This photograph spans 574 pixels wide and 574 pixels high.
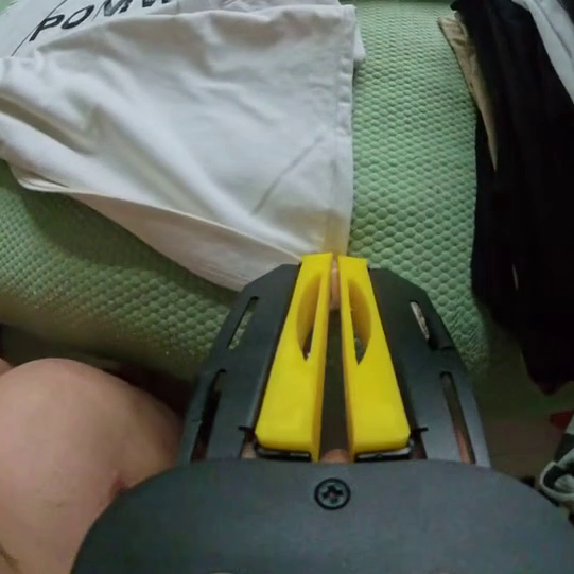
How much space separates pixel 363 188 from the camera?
153 mm

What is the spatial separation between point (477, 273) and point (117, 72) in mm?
275

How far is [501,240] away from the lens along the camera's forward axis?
0.135 metres

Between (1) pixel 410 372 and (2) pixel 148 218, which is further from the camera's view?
(2) pixel 148 218

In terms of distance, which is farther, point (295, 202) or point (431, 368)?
point (295, 202)

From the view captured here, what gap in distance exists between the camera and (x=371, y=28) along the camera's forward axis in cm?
17.4

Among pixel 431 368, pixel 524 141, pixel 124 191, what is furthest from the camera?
pixel 124 191

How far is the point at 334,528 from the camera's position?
4.2 cm

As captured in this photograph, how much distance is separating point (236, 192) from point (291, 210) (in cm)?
3.1

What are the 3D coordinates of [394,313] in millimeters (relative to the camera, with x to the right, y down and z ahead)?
(32, 8, 85)

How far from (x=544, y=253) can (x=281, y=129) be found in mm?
152

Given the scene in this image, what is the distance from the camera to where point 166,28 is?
154 mm

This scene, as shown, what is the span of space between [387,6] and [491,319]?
10.82 inches

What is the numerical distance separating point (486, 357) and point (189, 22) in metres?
0.297

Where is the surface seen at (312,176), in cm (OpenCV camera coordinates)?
(1.2, -5.7, 14.7)

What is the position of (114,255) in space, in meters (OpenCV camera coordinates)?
(-0.098, -0.016, 0.153)

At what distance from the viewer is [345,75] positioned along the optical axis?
154 millimetres

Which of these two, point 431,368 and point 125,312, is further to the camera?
point 125,312

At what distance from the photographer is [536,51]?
0.281 ft

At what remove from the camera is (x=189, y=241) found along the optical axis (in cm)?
14.7

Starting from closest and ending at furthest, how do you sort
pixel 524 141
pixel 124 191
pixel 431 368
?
1. pixel 431 368
2. pixel 524 141
3. pixel 124 191

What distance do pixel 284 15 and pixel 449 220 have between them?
0.178 m

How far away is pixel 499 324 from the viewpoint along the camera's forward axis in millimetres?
146
